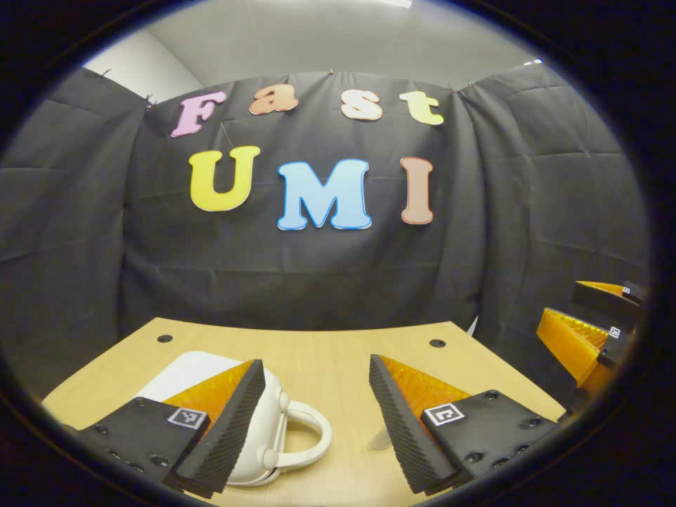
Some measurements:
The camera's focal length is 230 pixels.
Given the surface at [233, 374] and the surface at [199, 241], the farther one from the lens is the surface at [199, 241].
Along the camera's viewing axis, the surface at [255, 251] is 718 mm out.
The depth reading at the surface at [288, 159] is 696 mm.
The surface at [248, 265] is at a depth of 720 mm.
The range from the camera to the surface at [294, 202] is 707 mm.
